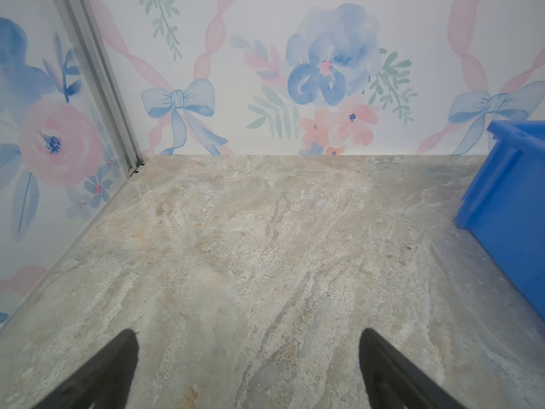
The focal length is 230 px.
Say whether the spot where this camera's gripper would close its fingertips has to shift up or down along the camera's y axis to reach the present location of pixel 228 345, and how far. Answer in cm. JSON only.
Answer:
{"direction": "down", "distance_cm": 6.2}

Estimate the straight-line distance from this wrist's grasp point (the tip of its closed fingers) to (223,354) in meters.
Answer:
0.119

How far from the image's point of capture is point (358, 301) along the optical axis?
228mm

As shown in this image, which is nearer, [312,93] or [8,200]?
[8,200]

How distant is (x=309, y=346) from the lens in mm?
196

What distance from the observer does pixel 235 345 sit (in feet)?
0.637

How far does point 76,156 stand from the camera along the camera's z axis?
1.105ft

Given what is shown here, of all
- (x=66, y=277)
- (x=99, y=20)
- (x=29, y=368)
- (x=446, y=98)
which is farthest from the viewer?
(x=446, y=98)

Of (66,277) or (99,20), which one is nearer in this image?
(66,277)

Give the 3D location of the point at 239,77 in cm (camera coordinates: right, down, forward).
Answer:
(-5.9, -20.2, 38.7)

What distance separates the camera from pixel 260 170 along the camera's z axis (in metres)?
0.407

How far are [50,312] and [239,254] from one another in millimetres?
198

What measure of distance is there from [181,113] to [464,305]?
467 millimetres

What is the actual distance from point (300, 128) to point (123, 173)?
36.8cm

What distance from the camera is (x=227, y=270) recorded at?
250mm

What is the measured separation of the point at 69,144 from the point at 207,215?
0.806 ft

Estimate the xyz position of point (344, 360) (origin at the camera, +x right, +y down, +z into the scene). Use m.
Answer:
(0.057, 0.117, 0.190)

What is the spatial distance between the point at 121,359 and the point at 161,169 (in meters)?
0.385

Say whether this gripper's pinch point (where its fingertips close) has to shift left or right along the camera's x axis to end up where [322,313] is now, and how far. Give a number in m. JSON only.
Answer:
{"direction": "right", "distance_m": 0.055}

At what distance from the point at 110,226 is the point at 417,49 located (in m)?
0.518

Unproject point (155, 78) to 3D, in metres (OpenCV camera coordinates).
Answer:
(-0.206, -0.205, 0.383)

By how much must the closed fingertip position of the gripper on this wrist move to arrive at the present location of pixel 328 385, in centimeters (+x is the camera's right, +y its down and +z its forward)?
(5.1, 7.7, 8.3)

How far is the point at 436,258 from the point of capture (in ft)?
0.886

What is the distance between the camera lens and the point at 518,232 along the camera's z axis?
244 millimetres

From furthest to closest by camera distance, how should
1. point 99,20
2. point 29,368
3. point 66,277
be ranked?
1. point 99,20
2. point 66,277
3. point 29,368

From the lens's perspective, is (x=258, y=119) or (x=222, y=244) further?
(x=258, y=119)

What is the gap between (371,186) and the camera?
1.221 ft
